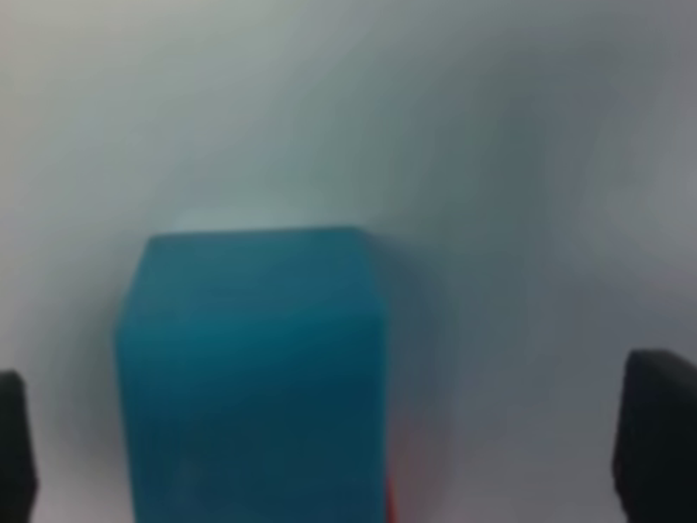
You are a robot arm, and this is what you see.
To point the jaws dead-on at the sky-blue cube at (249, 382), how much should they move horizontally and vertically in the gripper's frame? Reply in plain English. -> The in-plane displacement between the gripper axis and the sky-blue cube at (249, 382) amounts to 0.8 cm left and 0.3 cm up.
